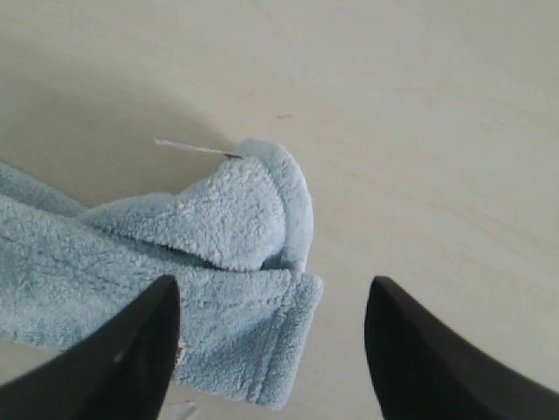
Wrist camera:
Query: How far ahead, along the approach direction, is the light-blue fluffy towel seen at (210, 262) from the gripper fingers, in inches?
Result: 4.1 inches
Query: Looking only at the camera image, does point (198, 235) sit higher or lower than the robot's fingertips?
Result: higher
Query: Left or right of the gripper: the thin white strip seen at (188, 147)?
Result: left
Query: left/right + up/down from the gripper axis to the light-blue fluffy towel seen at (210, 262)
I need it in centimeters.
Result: left: 3.5 centimeters, down: 4.4 centimeters
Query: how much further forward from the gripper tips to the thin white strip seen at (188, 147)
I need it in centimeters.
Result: 16.3 centimeters
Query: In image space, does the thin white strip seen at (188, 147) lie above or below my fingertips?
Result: above
